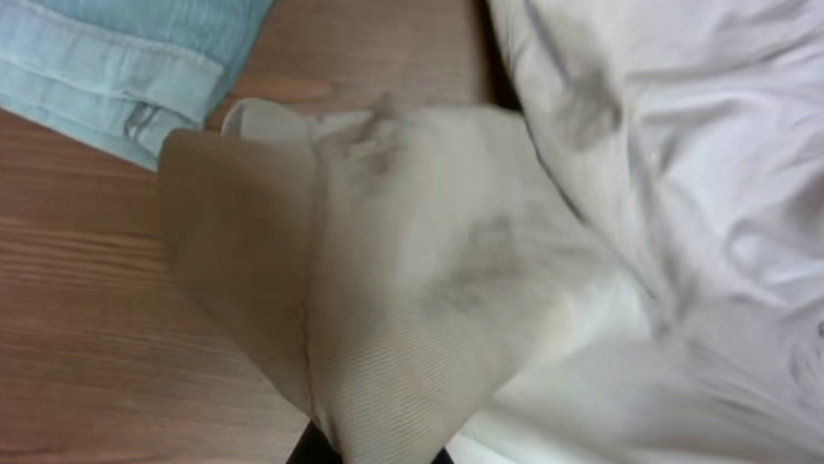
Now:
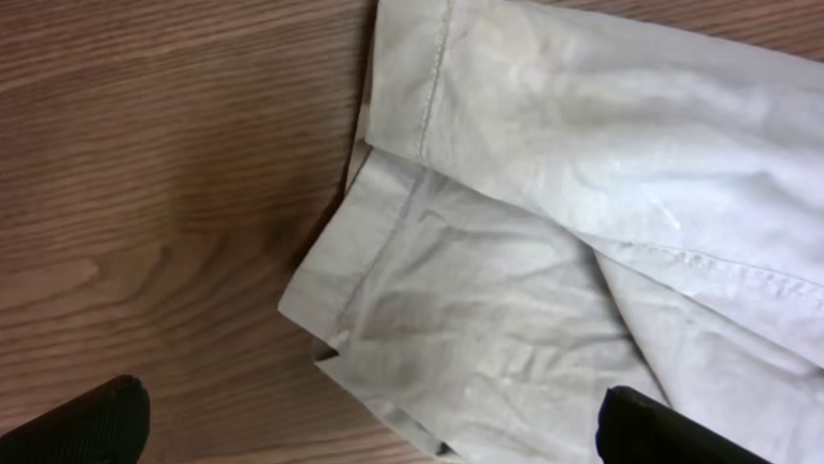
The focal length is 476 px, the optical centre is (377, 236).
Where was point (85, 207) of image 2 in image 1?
[340, 46]
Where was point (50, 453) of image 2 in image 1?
on the gripper
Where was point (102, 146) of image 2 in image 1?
[371, 9]
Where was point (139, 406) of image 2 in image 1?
on the gripper
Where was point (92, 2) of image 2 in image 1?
out of view
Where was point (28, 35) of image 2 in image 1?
out of view
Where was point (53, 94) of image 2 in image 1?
out of view
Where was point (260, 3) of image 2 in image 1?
out of view
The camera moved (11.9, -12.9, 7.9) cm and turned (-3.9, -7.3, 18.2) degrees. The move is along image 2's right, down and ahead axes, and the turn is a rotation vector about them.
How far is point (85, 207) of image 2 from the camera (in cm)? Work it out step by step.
Same point in image 1: (340, 46)
Lens distortion: small
With the camera's turn undone = (340, 46) rotated by (3.9, 7.3, -18.2) degrees = (336, 22)
Parallax in x = 336 − 85 = 251 px
Pixels from centre = 336 − 377 = -41 px
Depth = (focal length × move right − pixels from centre × move ahead) / parallax = (476 × 11.9 − (-41) × 7.9) / 251 = (5664.4 − (-323.9)) / 251 = 5988.3 / 251 = 23.9 cm
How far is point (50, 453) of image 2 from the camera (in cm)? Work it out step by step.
Same point in image 1: it moves with the camera, so can't triangulate
Depth ≈ 6.8 cm
